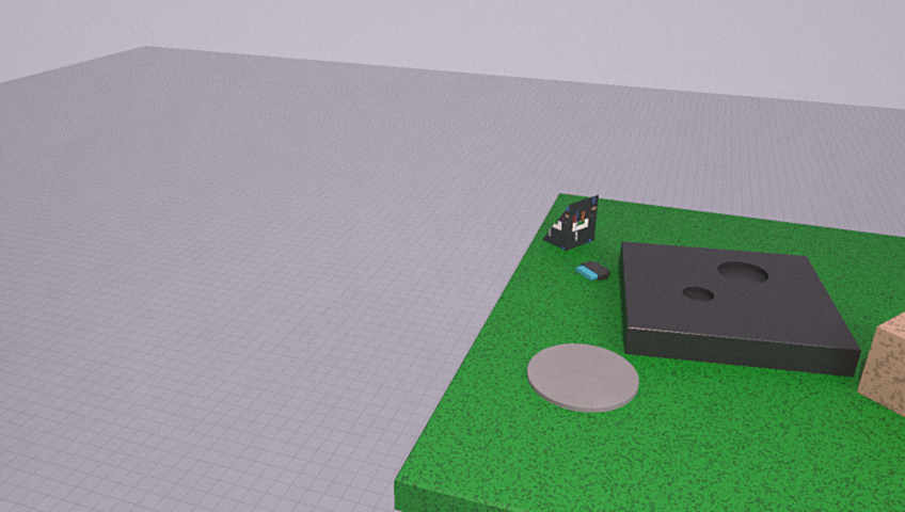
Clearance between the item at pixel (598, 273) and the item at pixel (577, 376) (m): 0.125
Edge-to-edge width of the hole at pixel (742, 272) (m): 0.047
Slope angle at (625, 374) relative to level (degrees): 0
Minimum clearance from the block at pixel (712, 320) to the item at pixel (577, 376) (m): 0.010
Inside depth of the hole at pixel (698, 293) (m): 0.006
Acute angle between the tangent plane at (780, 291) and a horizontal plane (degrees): 0
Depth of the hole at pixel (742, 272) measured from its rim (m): 0.006
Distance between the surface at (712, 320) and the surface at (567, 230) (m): 0.214
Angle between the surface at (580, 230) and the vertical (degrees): 0
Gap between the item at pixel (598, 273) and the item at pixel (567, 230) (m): 0.042
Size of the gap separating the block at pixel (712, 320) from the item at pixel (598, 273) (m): 0.010
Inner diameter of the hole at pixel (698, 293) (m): 0.028
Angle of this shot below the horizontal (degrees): 26
